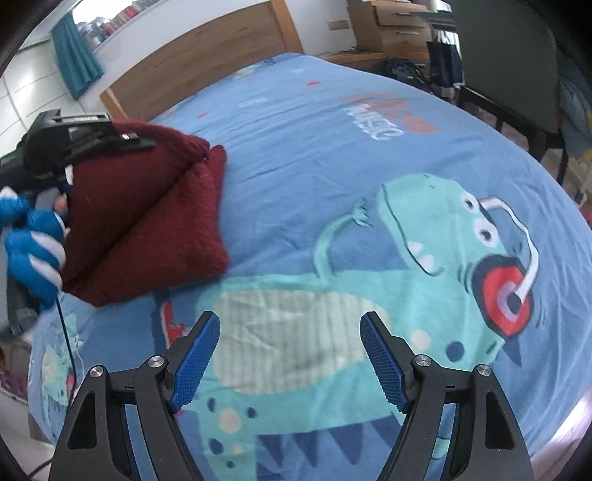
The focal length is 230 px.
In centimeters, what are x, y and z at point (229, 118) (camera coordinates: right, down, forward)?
(-17.0, -36.4, 52.4)

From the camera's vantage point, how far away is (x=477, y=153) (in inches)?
8.38

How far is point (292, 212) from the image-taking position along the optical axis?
0.776 ft

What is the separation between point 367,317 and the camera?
0.340ft

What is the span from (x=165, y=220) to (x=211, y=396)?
0.180 metres

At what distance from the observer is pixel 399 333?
14.7 cm

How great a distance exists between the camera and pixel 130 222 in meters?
0.212

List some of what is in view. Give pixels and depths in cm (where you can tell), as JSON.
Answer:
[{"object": "dark chair", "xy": [510, 66]}, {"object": "wooden headboard", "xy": [195, 63]}, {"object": "blue glove", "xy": [33, 241]}, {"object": "dark red knitted sweater", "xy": [148, 221], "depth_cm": 21.9}, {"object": "blue dinosaur-print bed cover", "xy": [332, 166], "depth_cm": 26.4}]

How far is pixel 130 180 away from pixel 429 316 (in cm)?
30.5

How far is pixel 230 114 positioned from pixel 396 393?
27.03 inches

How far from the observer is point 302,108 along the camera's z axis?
0.416 meters

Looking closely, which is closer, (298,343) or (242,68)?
(298,343)

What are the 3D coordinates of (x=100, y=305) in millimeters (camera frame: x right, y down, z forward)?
(-282, 76, 241)

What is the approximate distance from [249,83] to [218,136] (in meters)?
0.573

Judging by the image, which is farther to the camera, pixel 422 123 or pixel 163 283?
pixel 422 123

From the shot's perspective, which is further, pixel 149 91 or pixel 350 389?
pixel 149 91

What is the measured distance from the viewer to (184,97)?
1.287m

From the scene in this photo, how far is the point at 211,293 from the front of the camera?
0.684 feet
